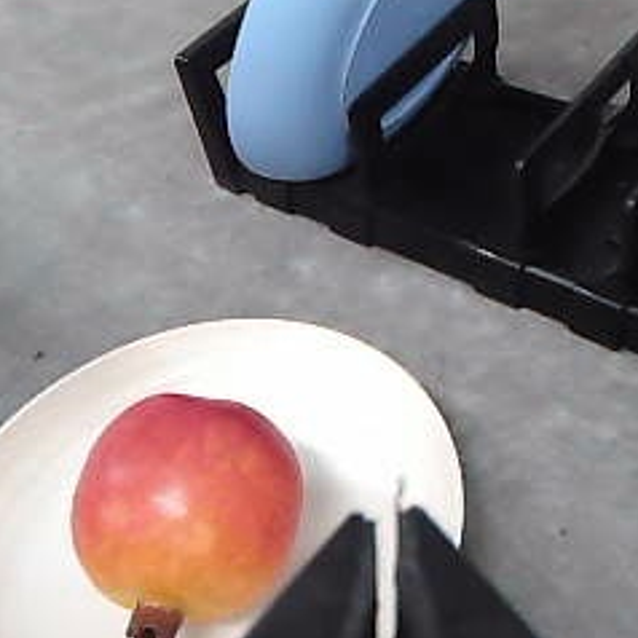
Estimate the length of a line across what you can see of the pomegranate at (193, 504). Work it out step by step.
True span ≈ 8.0 cm
Endpoints: (92, 583), (283, 436)
Span in the image = sqrt((283 - 92)^2 + (583 - 436)^2) = 241 px
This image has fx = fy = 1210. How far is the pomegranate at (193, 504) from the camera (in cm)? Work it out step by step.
Distance = focal length * true span / span in the image = 1210 * 8.0 / 241 = 40.2 cm
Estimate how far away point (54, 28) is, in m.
0.759
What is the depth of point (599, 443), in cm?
46.6
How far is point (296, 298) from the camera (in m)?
0.552
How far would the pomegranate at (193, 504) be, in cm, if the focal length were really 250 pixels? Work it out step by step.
Distance = focal length * true span / span in the image = 250 * 8.0 / 241 = 8.3 cm
